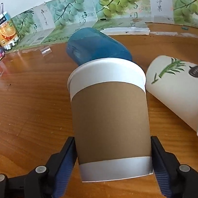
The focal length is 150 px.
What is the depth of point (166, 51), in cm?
24.7
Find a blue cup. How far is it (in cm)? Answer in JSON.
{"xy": [97, 48], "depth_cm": 19.2}
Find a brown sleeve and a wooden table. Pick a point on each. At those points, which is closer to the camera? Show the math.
Brown sleeve: at (110, 120), depth ≈ 9.3 cm
Wooden table: at (19, 123), depth ≈ 21.7 cm
Comparison: 9.3 < 21.7
Closer to the camera: brown sleeve
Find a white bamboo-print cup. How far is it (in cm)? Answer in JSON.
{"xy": [186, 91], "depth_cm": 11.7}
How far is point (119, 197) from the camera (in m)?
0.131
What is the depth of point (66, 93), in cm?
23.2
